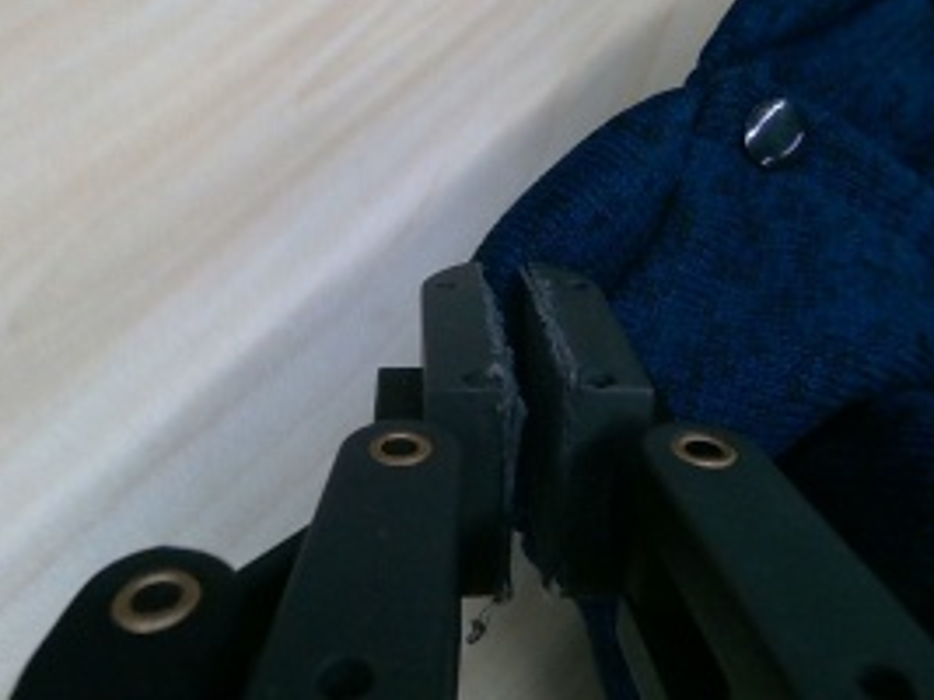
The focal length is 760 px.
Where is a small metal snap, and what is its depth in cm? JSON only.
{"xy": [774, 131], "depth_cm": 11.3}
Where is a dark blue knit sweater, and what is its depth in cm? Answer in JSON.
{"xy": [834, 264], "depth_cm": 10.3}
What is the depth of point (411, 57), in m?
0.238
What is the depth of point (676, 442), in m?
0.071
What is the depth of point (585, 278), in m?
0.099
